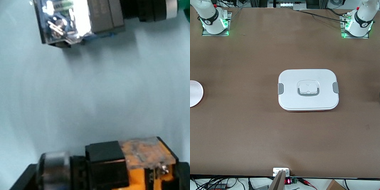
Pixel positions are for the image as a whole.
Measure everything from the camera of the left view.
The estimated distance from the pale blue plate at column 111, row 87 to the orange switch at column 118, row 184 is 53 mm.
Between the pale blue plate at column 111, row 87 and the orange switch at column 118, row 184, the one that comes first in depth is the orange switch.
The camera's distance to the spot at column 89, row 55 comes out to 157 mm.
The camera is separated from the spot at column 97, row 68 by 158 mm.
